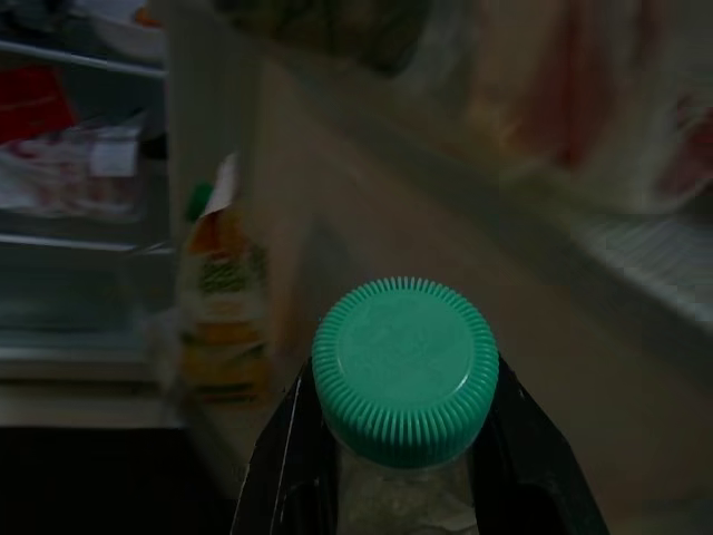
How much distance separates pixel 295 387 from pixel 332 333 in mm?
14

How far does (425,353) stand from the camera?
7.4 cm

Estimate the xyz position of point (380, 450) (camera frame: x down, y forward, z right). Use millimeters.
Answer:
(27, 64, 4)

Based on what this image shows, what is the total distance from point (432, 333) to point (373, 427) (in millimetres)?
21

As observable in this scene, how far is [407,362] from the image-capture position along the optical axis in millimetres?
72

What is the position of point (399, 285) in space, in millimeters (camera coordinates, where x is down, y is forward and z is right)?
(4, 83, 8)

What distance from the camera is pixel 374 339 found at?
0.241 ft

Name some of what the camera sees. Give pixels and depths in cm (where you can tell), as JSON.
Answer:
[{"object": "clear bottle", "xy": [407, 497]}, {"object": "ribbed green plastic cap", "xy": [403, 369], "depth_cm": 7.1}]

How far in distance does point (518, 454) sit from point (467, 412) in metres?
0.011

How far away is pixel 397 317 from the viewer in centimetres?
7.8

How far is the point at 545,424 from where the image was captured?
0.239 ft

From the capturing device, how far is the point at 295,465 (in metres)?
0.071

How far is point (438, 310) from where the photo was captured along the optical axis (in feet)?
0.261

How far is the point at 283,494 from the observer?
68mm

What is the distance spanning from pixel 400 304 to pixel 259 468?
0.115ft
